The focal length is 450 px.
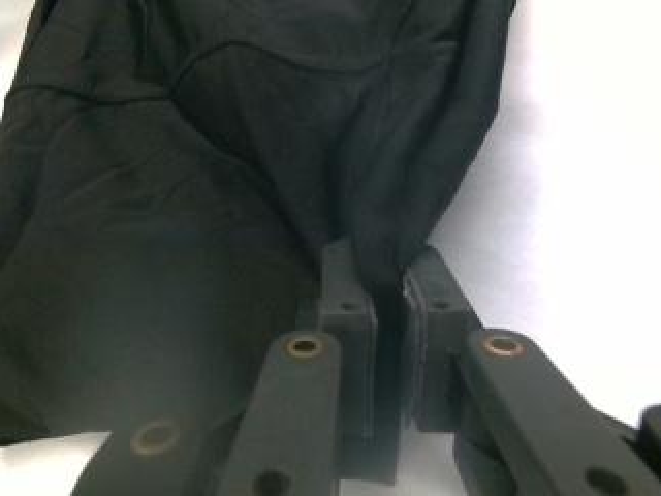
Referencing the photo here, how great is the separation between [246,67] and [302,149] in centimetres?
5.1

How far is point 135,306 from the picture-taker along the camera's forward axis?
13.7cm

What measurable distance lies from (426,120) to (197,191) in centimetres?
8.4

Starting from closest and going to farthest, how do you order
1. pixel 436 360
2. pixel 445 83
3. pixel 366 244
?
pixel 436 360 → pixel 366 244 → pixel 445 83

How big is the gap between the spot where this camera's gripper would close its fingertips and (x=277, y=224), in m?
0.044

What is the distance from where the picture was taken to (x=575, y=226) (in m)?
0.137

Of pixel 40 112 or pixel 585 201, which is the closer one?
pixel 585 201

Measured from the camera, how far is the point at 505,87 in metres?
0.166

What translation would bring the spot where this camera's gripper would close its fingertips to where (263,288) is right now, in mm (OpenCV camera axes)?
(-30, 5, 20)

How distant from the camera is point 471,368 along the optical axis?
6.7 centimetres

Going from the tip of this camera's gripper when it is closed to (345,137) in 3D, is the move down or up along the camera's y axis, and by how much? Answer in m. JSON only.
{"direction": "up", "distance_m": 0.041}

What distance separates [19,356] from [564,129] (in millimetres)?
189

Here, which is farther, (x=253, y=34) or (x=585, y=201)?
(x=253, y=34)

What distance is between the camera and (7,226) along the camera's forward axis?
0.168 meters

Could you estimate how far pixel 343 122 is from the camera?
0.482 ft

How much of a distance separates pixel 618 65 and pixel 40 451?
0.772ft

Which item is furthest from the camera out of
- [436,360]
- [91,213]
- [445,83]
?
[91,213]

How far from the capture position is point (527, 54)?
0.169 m

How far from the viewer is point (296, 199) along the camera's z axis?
137 millimetres

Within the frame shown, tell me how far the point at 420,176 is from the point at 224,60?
109mm

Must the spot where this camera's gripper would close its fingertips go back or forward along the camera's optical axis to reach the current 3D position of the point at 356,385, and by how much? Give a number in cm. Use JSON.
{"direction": "back", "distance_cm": 3.4}

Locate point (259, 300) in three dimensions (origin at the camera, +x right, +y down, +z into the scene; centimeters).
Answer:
(-2.1, 1.5, 13.1)

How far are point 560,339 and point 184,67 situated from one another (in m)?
0.168

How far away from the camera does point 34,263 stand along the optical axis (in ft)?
0.493

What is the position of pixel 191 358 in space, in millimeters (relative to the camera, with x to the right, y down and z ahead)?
(-39, 31, 126)

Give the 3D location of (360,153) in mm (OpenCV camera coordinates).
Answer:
(9, -28, 133)
